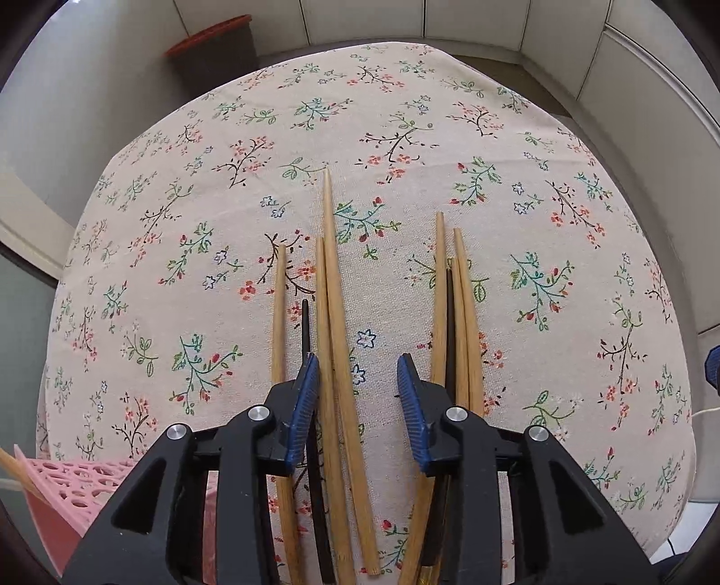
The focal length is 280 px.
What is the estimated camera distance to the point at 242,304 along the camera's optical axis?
0.15 meters

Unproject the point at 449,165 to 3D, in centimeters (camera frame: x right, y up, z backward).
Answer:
(6.1, 8.9, -16.9)

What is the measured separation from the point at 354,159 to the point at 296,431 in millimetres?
170

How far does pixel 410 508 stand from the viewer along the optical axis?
0.337 feet

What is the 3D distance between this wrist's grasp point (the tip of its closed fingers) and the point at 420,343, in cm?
3.1

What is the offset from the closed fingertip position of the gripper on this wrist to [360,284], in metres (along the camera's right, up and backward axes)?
(0.001, 0.040, -0.014)

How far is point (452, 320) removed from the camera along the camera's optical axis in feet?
0.44

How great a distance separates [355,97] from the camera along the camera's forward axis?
203 millimetres

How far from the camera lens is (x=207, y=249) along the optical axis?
162 millimetres

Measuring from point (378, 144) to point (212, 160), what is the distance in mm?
141

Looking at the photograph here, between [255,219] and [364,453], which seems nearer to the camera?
[364,453]

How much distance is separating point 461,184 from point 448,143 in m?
0.04

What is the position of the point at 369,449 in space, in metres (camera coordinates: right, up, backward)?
(0.004, -0.072, -0.116)

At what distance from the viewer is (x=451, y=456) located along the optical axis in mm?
62

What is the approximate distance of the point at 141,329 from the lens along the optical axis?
14.7 centimetres

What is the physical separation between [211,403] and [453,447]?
125 millimetres

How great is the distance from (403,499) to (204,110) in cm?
38.4

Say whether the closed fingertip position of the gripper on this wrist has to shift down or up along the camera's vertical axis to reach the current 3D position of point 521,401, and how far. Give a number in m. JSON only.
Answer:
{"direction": "down", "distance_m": 0.019}

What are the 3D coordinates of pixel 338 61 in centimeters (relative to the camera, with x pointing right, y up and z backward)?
(-2.3, 25.6, -22.4)

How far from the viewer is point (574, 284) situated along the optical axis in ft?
0.44

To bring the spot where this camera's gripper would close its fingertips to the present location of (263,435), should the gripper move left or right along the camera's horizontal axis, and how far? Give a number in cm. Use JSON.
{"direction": "left", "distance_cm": 2.8}

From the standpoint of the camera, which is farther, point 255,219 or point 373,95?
point 373,95

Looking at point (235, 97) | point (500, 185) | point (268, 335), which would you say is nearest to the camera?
point (268, 335)

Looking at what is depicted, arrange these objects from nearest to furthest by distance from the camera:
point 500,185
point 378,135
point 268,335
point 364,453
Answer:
point 364,453 → point 268,335 → point 500,185 → point 378,135

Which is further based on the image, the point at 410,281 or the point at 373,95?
the point at 373,95

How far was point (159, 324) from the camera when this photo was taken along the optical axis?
147 mm

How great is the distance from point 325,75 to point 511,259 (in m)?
0.25
